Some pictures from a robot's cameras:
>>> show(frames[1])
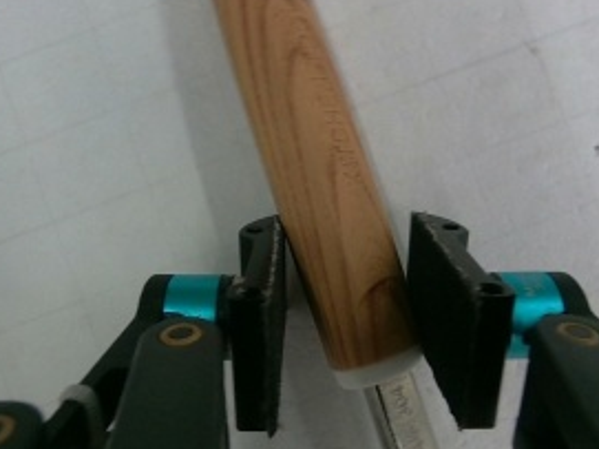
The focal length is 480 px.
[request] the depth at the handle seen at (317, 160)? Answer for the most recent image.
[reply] 9.0 cm
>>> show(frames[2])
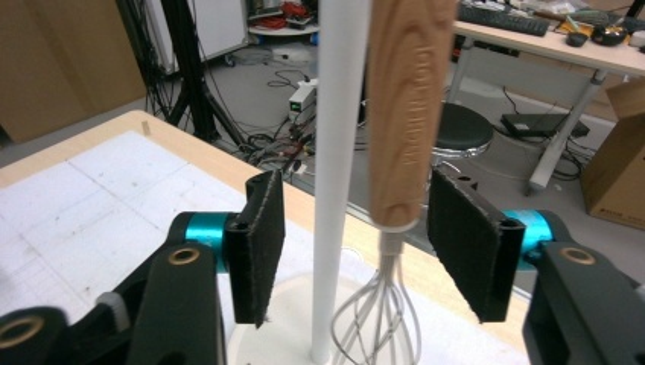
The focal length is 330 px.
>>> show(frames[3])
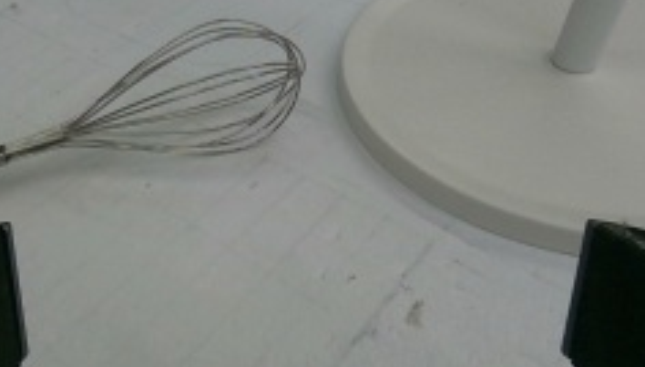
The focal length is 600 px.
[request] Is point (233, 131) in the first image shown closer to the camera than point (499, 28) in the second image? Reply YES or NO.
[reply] YES
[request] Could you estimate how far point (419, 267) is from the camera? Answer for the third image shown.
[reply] 21.6 cm
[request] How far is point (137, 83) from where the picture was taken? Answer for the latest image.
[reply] 29.2 cm
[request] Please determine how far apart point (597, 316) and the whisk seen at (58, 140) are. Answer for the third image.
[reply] 22.6 cm
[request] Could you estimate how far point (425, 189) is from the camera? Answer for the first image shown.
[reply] 10.8 cm
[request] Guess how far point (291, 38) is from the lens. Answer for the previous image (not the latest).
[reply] 299.6 cm
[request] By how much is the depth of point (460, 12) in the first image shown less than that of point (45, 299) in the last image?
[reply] 8.9 cm
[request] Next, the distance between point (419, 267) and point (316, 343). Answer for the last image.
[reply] 4.8 cm
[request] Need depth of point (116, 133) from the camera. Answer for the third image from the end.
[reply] 10.9 cm
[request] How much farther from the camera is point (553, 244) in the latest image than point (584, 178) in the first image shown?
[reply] 11.6 cm
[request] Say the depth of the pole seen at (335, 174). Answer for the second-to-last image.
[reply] 16.6 cm
